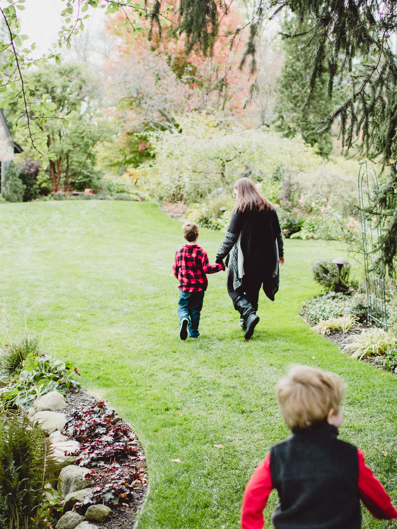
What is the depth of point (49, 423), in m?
4.30
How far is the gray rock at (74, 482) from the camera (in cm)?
346.3
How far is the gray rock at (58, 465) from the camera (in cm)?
347.9
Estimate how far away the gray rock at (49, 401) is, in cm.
464.8
